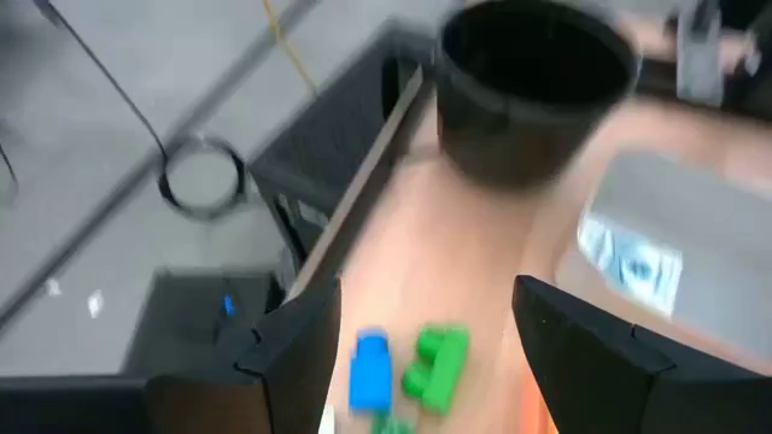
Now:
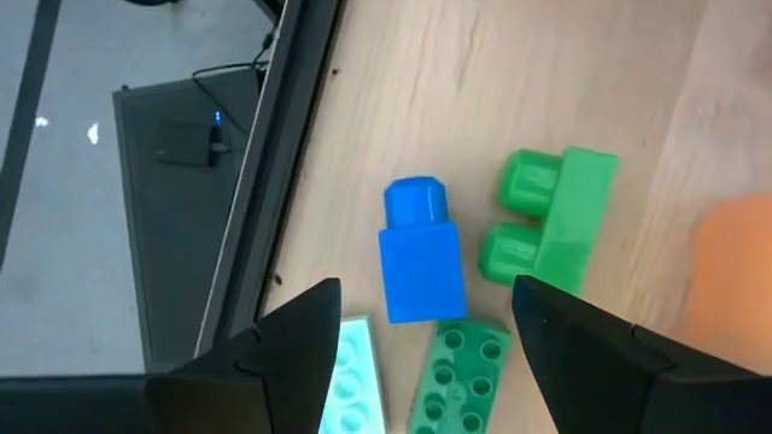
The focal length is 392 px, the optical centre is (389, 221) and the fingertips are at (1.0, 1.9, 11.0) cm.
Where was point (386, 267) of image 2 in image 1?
[352, 376]
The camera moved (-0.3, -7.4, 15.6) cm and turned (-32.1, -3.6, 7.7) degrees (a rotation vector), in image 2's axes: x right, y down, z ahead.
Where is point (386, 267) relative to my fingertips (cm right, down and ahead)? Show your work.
Match in image 1: (352, 376)
Lens distortion: small
Corrected for the turn = (352, 376) rotated by (32.1, 3.6, -7.7) degrees = (384, 150)
Parallax in y = 150 − 267 = -117 px
Pixels from centre = 150 − 221 = -71 px
Depth = (focal length × move down − pixels from centre × move ahead) ÷ parallax = (392 × (-7.4) − (-71) × 15.6) ÷ (-117) = (-2900.8 − (-1107.6)) ÷ (-117) = -1793.2 ÷ (-117) = 15.3 cm
Right of the camera = (x − centre x) × depth ÷ focal length = (386 − 389) × 15.3 ÷ 392 = -0.1 cm
Down from the camera = (y − centre y) × depth ÷ focal length = (267 − 221) × 15.3 ÷ 392 = 1.8 cm
From the fingertips = (right, down, depth) − fingertips = (-0.1, 1.8, 15.3) − (1.0, 1.9, 11.0) = (-1.1, -0.1, 4.3) cm
Between the fingers? no
